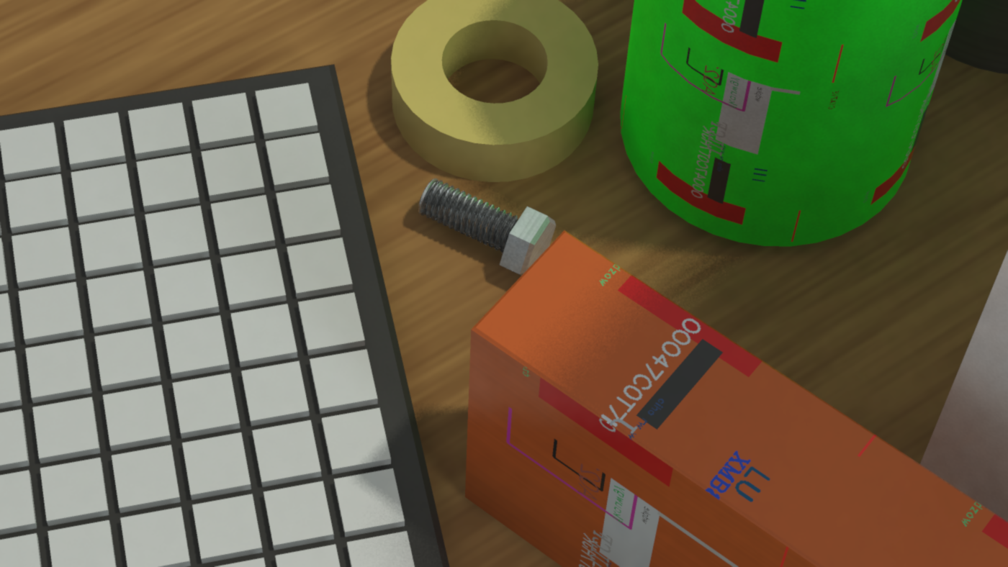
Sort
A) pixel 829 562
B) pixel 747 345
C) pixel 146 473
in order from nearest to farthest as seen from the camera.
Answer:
pixel 829 562, pixel 146 473, pixel 747 345

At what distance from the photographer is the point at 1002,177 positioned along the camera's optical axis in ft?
2.175

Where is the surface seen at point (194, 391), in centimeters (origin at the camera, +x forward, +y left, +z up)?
(59.4, 8.4, -3.0)

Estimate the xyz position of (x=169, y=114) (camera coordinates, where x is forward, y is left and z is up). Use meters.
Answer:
(0.645, 0.099, 0.050)

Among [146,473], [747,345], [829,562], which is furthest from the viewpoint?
[747,345]

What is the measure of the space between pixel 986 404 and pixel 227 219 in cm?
22.3

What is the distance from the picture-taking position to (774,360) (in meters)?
0.625

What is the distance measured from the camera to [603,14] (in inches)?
27.26

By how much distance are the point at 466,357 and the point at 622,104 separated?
0.095 meters

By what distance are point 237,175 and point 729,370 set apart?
0.598ft

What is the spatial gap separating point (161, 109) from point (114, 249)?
5.1cm

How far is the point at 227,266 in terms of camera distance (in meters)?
0.616

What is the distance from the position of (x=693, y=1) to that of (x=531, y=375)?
0.381ft

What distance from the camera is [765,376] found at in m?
0.518

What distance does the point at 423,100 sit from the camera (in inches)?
25.50

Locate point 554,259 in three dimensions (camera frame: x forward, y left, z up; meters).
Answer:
(0.534, -0.012, 0.006)

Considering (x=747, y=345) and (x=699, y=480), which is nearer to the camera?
(x=699, y=480)

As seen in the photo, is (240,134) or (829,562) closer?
(829,562)

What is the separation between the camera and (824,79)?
0.573 m

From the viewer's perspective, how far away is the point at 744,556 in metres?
0.512

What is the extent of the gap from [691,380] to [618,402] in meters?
0.019

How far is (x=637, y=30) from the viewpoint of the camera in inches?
24.18
